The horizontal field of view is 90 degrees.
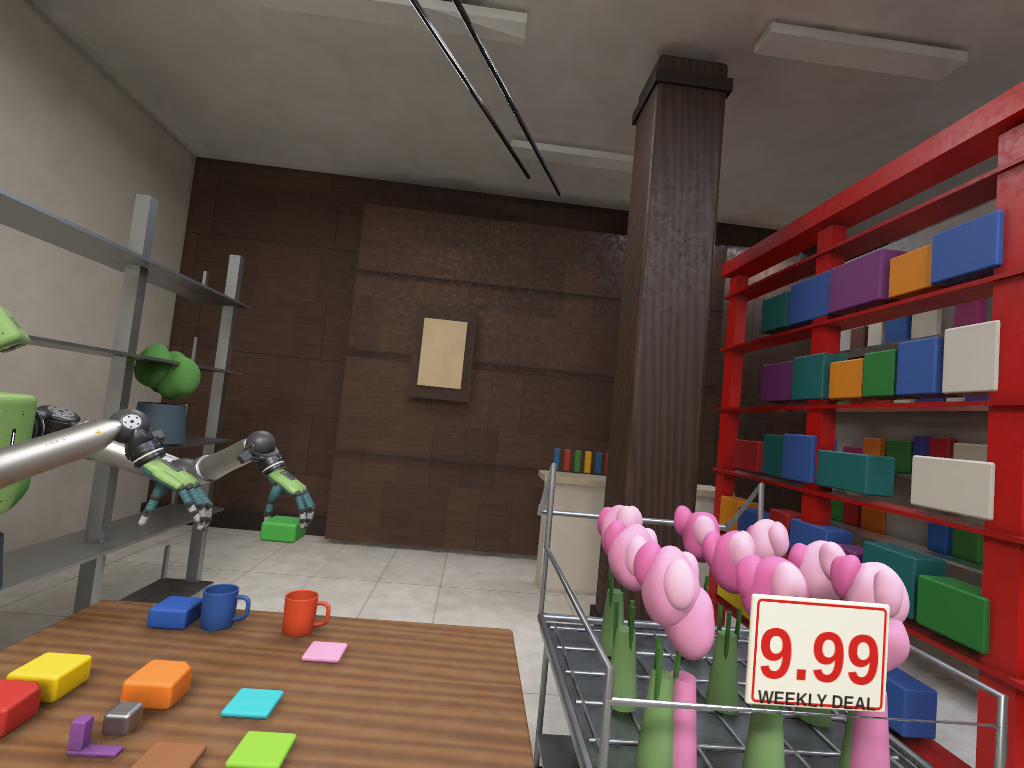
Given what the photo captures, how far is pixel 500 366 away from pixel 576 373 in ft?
2.53

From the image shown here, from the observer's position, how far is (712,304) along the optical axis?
17.547 ft

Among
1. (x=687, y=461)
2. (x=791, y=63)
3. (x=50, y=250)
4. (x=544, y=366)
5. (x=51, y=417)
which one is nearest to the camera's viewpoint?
(x=51, y=417)

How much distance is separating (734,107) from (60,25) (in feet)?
15.88

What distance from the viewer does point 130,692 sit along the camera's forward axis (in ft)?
3.03

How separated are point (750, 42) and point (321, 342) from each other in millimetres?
4471

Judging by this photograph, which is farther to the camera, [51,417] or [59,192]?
[59,192]

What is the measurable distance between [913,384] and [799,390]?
75.4cm

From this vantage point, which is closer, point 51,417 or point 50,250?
point 51,417

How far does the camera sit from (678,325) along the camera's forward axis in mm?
3014

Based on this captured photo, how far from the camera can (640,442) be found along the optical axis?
295.7 cm

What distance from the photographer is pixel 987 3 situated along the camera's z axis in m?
2.70

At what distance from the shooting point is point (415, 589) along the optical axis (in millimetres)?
3940

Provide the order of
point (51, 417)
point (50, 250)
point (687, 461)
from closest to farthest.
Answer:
1. point (51, 417)
2. point (687, 461)
3. point (50, 250)

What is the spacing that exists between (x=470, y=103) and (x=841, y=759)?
14.204ft

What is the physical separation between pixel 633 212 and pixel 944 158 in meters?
1.60

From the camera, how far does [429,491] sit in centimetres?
503.6

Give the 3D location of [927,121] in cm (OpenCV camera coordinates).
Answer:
(301.2, -190.3, 369.3)

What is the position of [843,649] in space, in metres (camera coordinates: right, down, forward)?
(0.687, 0.551, 1.057)

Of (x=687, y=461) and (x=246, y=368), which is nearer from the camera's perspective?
(x=687, y=461)

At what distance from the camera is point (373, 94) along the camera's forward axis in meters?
4.03

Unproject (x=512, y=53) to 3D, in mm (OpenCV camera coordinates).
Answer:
(3, -2218, 3420)

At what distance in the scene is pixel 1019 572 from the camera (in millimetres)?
1657
